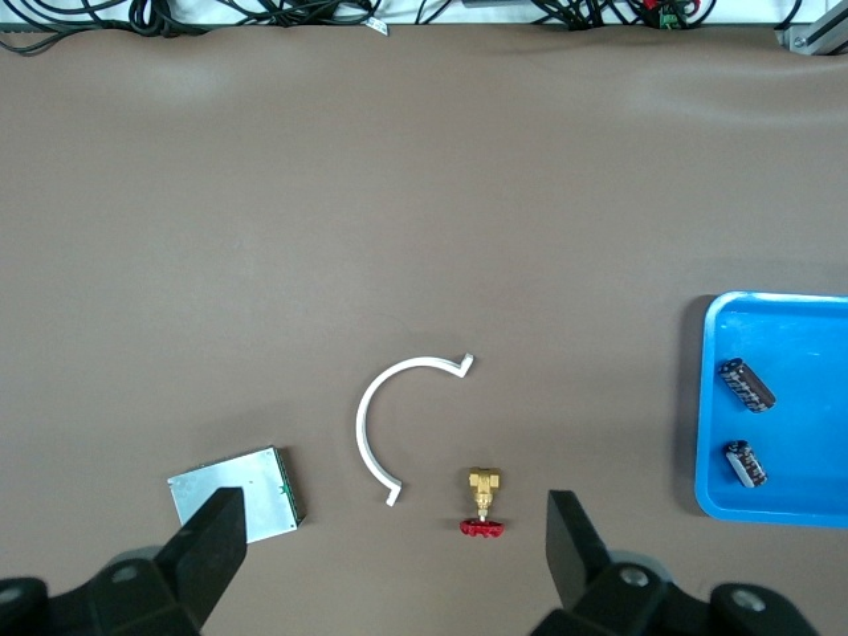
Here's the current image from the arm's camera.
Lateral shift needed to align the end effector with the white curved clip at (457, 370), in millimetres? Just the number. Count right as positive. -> +44
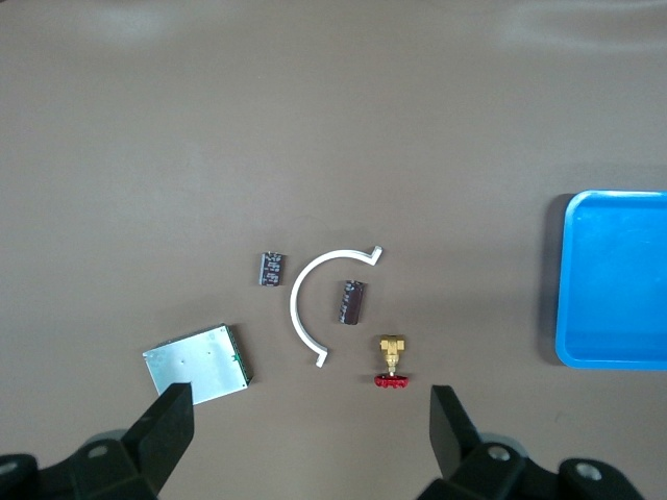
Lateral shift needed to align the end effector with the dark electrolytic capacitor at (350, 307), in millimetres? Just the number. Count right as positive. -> +30
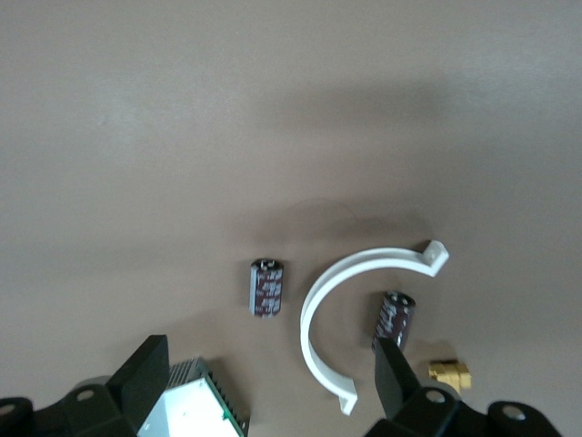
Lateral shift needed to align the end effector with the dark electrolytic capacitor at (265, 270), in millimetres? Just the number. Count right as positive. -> -14
